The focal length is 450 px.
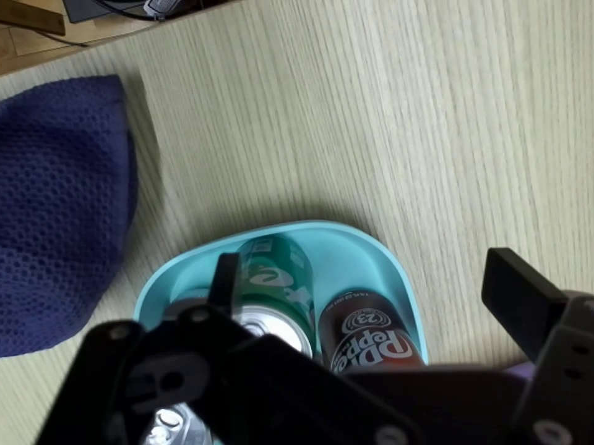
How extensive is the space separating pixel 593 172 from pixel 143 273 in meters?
0.313

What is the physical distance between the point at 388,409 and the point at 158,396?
6.4cm

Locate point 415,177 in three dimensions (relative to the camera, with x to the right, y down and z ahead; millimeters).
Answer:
(78, -30, 304)

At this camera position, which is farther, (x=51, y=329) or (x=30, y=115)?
(x=51, y=329)

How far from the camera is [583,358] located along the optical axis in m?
0.095

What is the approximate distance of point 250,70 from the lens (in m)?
0.282

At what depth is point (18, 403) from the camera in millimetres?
363

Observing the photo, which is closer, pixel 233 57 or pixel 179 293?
pixel 233 57

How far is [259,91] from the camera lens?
286 mm

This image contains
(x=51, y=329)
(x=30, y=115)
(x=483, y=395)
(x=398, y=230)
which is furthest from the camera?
(x=398, y=230)

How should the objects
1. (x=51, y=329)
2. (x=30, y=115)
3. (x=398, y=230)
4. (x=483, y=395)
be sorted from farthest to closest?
1. (x=398, y=230)
2. (x=51, y=329)
3. (x=30, y=115)
4. (x=483, y=395)

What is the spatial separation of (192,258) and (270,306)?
4.47 inches

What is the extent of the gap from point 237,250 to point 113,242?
0.265 feet

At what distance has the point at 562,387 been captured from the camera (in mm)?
85

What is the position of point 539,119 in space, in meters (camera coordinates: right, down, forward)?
(0.152, -0.065, 0.293)

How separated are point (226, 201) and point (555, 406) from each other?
252 mm

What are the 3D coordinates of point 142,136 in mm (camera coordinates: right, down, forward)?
(-102, -56, 294)

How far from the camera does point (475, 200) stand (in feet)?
1.016

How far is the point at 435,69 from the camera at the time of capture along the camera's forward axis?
28.2cm

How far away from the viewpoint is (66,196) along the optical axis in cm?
25.0

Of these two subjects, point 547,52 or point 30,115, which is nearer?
point 30,115

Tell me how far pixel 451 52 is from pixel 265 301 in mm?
189

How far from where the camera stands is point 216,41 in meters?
0.276
